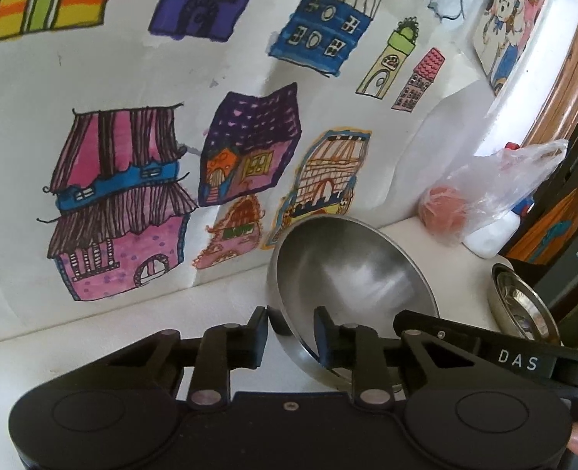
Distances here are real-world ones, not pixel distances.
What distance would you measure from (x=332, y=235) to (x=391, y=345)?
0.112 metres

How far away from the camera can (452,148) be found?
34.4cm

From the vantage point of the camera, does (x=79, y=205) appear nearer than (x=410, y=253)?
Yes

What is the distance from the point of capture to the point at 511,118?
0.396 meters

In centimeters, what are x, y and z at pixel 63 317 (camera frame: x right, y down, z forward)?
(-13.1, 4.6, 12.3)

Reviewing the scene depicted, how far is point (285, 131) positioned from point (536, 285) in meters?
1.618

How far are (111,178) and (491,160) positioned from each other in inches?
16.84

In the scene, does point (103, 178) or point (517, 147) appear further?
point (517, 147)

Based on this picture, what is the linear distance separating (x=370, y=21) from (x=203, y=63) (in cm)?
9.4

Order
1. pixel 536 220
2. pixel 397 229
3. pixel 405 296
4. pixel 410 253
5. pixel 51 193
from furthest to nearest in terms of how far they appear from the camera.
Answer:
pixel 536 220, pixel 397 229, pixel 410 253, pixel 405 296, pixel 51 193

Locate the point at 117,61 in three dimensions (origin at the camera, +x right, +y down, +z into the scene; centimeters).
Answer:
(-5.7, -5.9, 7.1)

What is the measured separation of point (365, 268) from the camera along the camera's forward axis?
20.4 centimetres

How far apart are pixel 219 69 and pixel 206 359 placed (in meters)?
0.104

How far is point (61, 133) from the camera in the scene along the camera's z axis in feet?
0.241

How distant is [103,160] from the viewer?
94mm

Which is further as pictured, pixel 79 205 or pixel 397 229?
pixel 397 229

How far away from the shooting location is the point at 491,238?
384 millimetres

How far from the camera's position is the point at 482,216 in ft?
1.099

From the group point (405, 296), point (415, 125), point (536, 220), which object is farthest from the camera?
point (536, 220)

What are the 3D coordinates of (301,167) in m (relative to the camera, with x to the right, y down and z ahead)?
(0.008, -0.042, 0.178)

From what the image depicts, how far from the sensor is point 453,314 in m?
0.274

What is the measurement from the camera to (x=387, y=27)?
0.128 m

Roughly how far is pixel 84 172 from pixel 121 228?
38mm
